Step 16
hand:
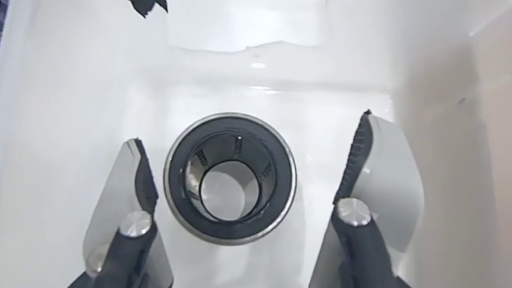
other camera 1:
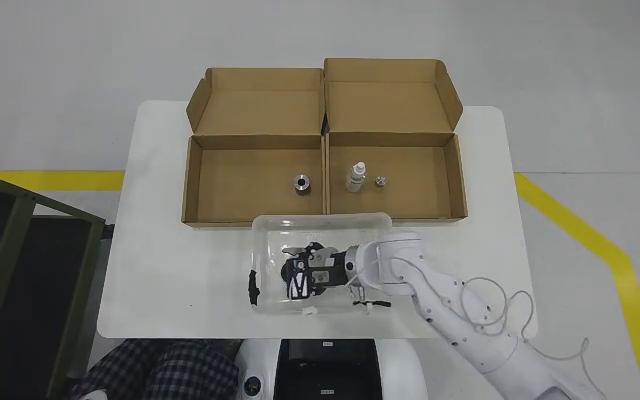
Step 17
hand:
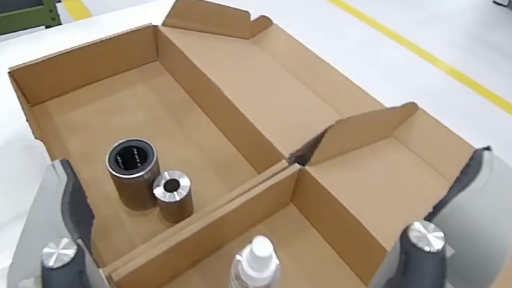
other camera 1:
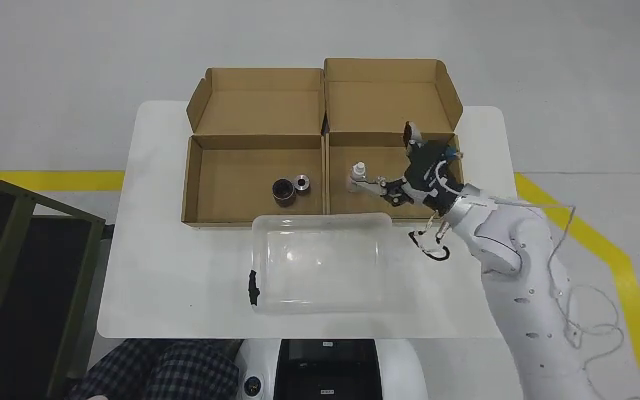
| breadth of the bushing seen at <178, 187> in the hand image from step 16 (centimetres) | 4.9 |
